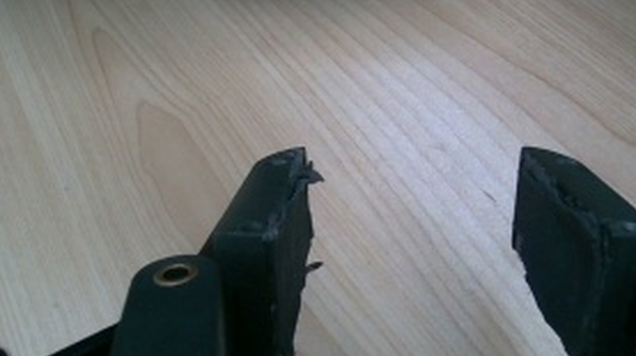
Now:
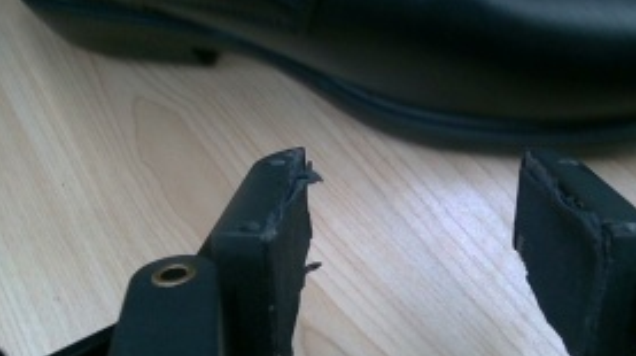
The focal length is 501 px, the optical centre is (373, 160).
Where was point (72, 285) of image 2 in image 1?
[70, 293]
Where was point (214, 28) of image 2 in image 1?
moved
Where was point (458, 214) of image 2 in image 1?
[456, 243]
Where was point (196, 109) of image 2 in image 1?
[198, 117]
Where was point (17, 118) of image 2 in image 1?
[25, 118]
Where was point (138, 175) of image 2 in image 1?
[139, 183]
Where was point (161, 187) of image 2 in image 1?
[161, 197]
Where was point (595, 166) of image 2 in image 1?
hidden
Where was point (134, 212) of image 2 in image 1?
[133, 221]
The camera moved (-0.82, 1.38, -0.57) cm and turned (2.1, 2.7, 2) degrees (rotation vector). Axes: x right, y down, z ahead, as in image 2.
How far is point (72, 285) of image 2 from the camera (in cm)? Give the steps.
Match in image 1: (70, 293)
Lens distortion: small
Corrected for the turn = (70, 293) rotated by (-2.1, -2.7, -2) degrees = (39, 329)
Parallax in y = 329 − 285 = 44 px
Pixels from centre = 329 − 160 = 169 px
Depth = (focal length × move down − pixels from centre × move ahead) / parallax = (501 × 1.38 − 169 × (-0.57)) / 44 = (691.38 − (-96.33)) / 44 = 787.71 / 44 = 17.9 cm
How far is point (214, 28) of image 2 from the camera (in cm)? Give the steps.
Match in image 1: it moved, so can't triangulate
Depth ≈ 18.9 cm
